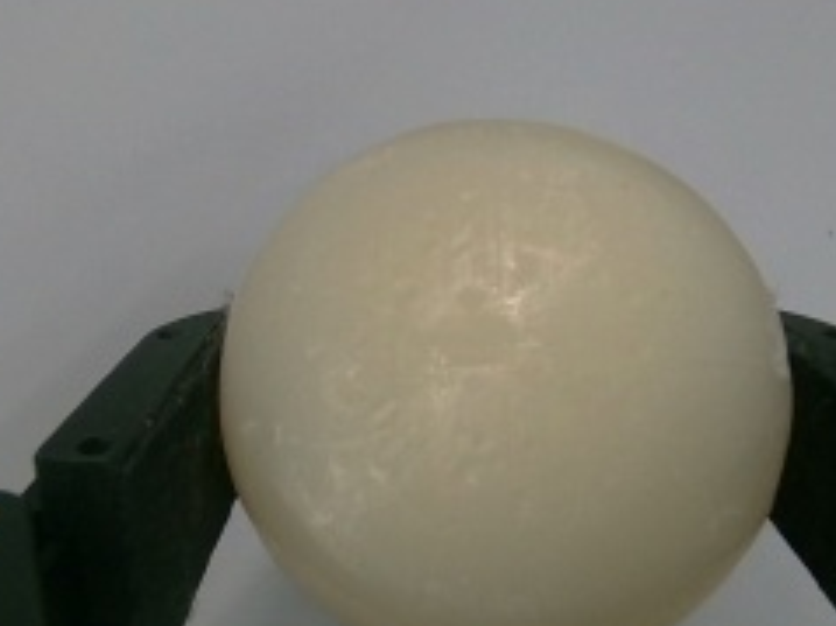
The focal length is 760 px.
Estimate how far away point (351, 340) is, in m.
0.075
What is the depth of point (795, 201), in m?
0.180
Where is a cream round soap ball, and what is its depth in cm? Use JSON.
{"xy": [505, 396], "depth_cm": 7.1}
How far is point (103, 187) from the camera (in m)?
0.183
